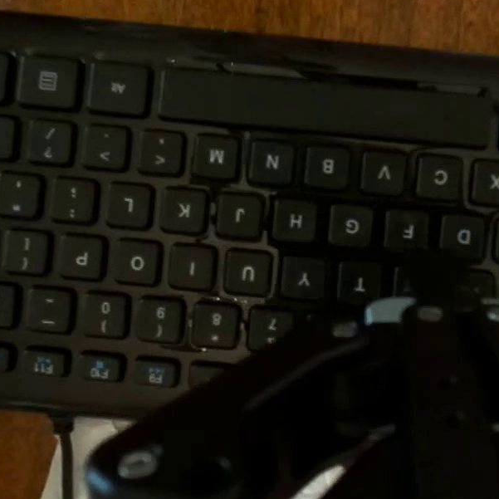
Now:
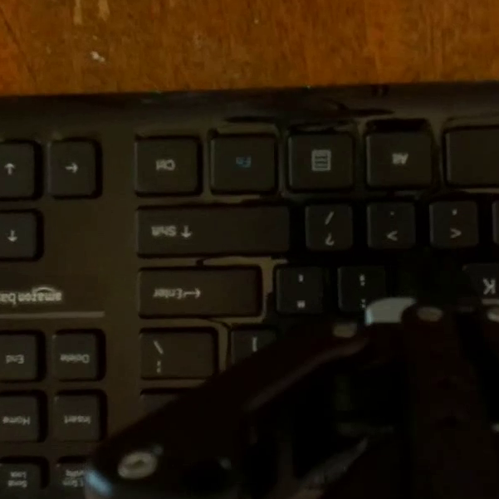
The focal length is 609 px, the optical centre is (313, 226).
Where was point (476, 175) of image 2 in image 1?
[183, 110]
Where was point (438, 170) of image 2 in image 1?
[151, 102]
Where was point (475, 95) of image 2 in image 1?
[194, 40]
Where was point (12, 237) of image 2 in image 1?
out of view
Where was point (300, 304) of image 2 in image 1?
[16, 207]
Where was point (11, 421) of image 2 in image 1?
out of view
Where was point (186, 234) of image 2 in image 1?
out of view
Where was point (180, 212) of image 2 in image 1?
out of view
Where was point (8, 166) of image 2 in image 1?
out of view
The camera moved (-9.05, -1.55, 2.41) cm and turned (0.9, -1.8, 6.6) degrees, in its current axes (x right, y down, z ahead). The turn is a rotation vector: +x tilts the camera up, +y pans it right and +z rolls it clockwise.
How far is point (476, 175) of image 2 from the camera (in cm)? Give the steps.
Same point in image 1: (183, 110)
Lens distortion: small
Without the rotation = (183, 110) rotated by (-0.9, 1.8, -6.6) degrees = (191, 135)
Shift in x = 191 − 476 = -285 px
Pixels from centre = 191 − 313 = -122 px
Depth = (focal length × move right − pixels from centre × move ahead) ÷ shift = (609 × (-9.05) − (-122) × 2.41) ÷ (-285) = (-5511.45 − (-294.02)) ÷ (-285) = -5217.43 ÷ (-285) = 18.3 cm
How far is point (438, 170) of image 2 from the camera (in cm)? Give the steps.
Same point in image 1: (151, 102)
Lens distortion: small
Without the rotation = (151, 102) rotated by (-0.9, 1.8, -6.6) degrees = (159, 131)
Shift in x = 159 − 438 = -279 px
Pixels from centre = 159 − 313 = -154 px
Depth = (focal length × move right − pixels from centre × move ahead) ÷ shift = (609 × (-9.05) − (-154) × 2.41) ÷ (-279) = (-5511.45 − (-371.14)) ÷ (-279) = -5140.31 ÷ (-279) = 18.4 cm
